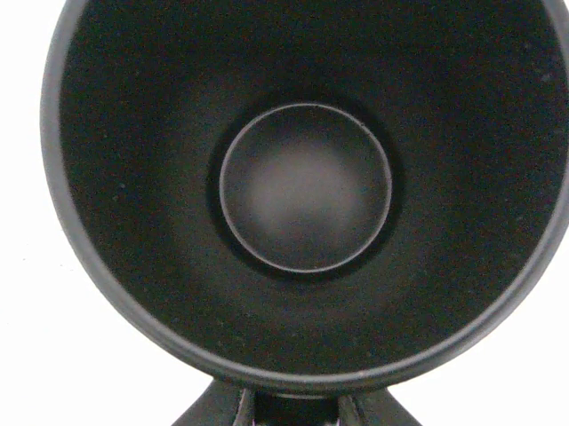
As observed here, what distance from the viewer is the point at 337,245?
0.12 meters

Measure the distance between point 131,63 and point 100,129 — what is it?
0.01 m

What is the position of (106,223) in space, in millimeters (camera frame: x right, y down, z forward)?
(-32, 2, 60)

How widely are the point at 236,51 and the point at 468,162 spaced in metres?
0.07

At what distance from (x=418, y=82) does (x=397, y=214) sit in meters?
0.04

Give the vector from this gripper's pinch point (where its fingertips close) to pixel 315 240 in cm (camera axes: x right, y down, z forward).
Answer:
(0.7, -2.5, 2.6)

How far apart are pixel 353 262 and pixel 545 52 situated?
3.02 inches

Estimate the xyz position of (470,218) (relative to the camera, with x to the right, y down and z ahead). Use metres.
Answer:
(0.042, 0.001, 0.079)

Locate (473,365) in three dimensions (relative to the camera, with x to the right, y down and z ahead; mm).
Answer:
(80, 66, 149)

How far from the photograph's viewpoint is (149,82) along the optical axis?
7.6 cm

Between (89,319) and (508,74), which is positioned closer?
(508,74)

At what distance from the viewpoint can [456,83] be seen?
3.23 inches

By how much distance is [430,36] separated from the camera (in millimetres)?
80

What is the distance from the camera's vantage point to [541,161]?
0.204 feet

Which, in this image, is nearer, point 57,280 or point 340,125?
point 340,125

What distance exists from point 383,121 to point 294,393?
9.0 centimetres

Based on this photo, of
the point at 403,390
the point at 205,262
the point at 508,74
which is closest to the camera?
the point at 508,74

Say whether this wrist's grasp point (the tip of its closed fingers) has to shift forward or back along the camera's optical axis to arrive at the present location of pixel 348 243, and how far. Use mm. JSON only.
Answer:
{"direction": "forward", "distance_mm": 26}

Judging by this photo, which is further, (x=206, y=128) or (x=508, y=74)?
(x=206, y=128)

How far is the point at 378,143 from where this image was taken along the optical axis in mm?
121

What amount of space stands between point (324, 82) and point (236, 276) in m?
0.07

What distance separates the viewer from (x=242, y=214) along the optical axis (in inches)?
4.79

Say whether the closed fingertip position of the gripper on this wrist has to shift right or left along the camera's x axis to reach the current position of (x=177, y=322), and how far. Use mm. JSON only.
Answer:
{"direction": "left", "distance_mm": 20}

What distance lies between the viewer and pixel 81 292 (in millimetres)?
152

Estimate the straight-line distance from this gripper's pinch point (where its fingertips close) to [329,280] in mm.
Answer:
25

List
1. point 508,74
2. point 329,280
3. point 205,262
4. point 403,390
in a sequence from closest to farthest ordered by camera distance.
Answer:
point 508,74 < point 205,262 < point 329,280 < point 403,390

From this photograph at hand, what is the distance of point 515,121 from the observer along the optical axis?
0.228 ft
